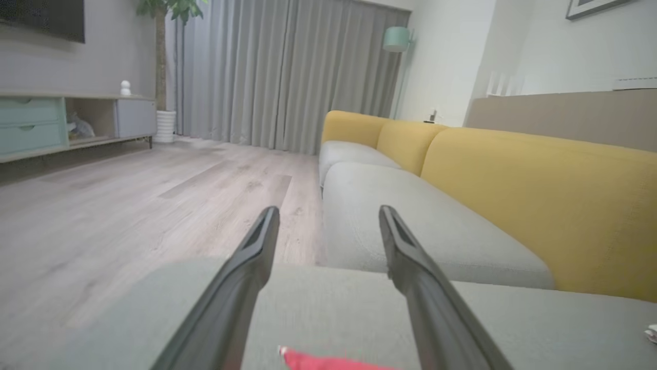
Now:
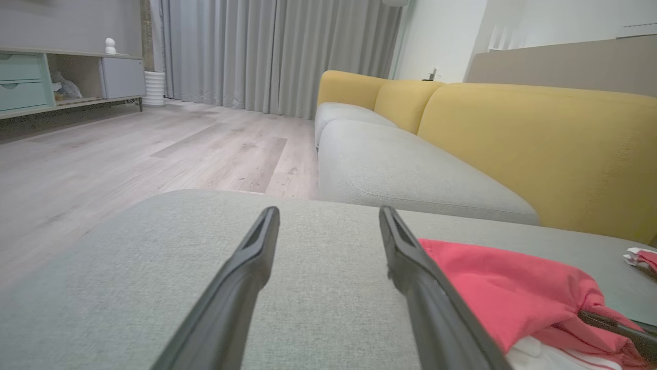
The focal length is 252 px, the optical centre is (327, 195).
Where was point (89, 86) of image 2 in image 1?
[102, 125]
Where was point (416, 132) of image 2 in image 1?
[419, 174]
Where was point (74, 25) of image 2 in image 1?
[92, 69]
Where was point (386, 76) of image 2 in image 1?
[387, 114]
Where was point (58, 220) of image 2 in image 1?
[62, 269]
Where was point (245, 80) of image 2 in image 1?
[252, 118]
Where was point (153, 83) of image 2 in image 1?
[164, 121]
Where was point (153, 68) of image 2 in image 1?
[165, 107]
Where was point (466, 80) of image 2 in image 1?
[466, 123]
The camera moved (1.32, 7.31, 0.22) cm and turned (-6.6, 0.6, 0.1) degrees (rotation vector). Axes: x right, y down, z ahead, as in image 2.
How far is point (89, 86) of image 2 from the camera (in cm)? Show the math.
In image 1: (102, 125)
Lens distortion: too large to triangulate
Estimated depth: about 185.4 cm
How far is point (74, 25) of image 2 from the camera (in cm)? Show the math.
In image 1: (92, 69)
Lens distortion: too large to triangulate
Estimated depth: about 183.2 cm
